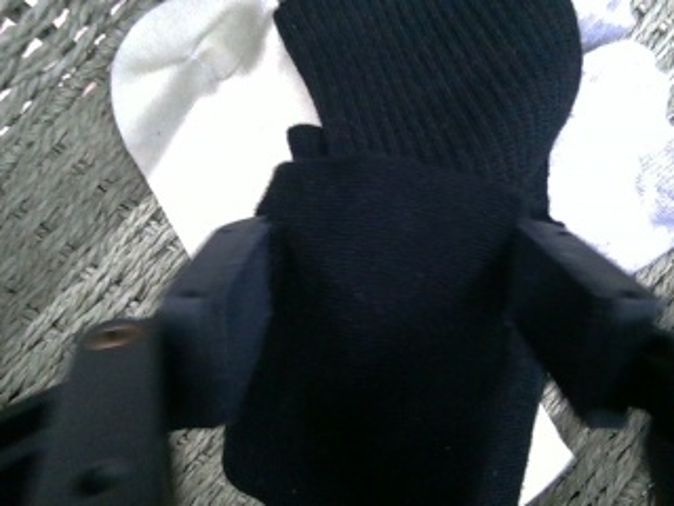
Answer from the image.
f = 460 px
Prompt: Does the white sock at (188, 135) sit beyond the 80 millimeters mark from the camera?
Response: Yes.

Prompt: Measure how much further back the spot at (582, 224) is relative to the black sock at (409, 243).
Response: 40 millimeters.

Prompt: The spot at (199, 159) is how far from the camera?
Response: 155 millimeters.

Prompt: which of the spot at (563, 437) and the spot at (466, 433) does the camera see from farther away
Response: The spot at (563, 437).

